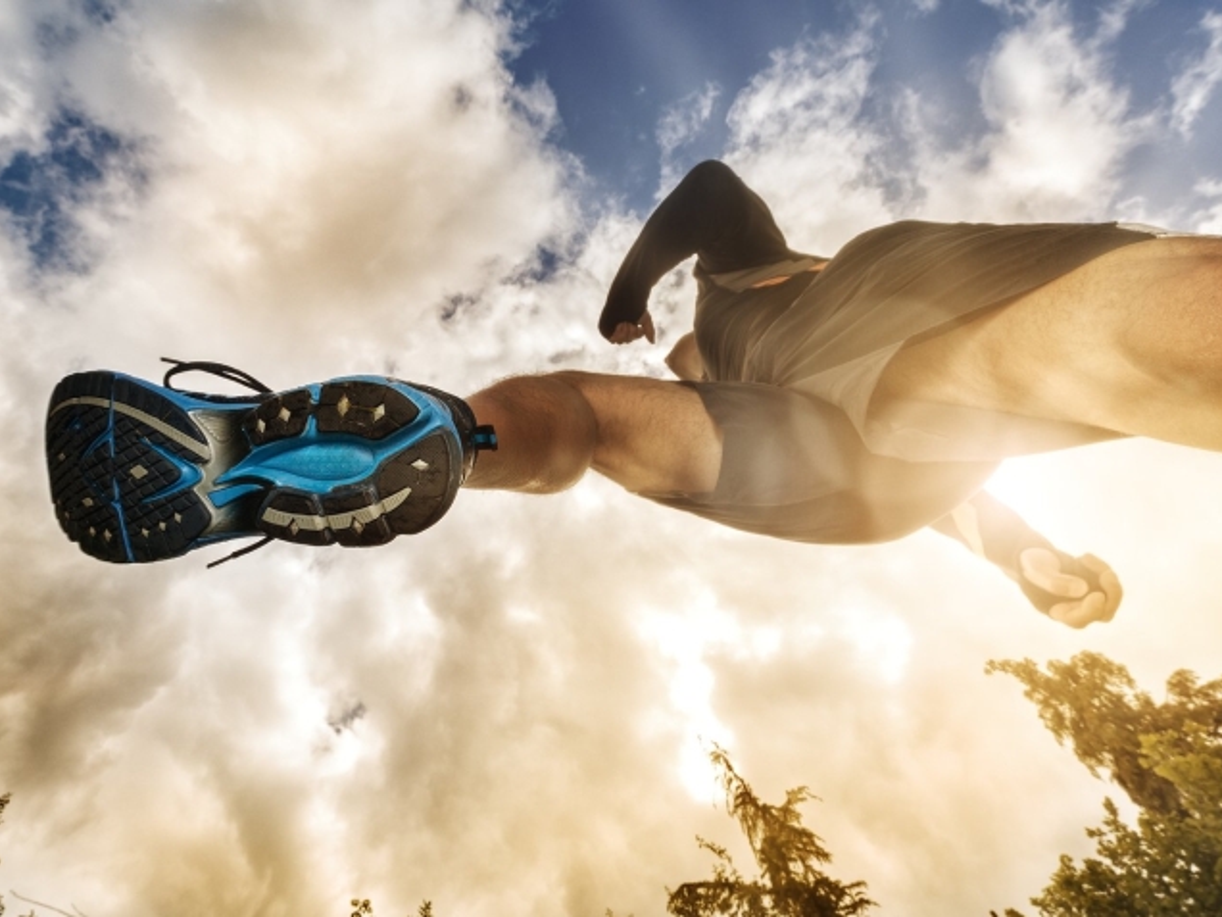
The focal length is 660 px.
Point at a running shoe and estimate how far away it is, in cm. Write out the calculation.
Pixel: (250, 464)
Edge pixels: (50, 468), (492, 445)
Size in the image = sqrt((492 - 50)^2 + (468 - 445)^2) = 443 px
True size: about 28.5 cm
Depth = focal length * true size / size in the image = 660 * 28.5 / 443 = 42.5 cm
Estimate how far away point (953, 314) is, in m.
0.430
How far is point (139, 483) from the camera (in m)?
0.423
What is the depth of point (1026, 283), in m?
0.397
